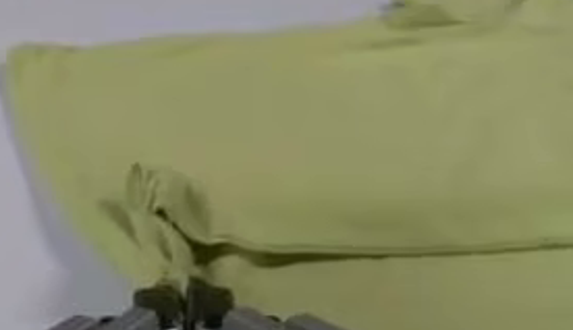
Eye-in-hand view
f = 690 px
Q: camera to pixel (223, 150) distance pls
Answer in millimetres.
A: ~329 millimetres
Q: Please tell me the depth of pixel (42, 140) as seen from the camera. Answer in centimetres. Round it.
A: ~33 centimetres
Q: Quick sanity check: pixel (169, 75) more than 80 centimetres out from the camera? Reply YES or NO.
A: NO
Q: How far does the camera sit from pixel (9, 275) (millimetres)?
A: ~256 millimetres
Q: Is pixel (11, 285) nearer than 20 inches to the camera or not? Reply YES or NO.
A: YES
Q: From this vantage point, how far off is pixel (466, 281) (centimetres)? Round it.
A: ~30 centimetres
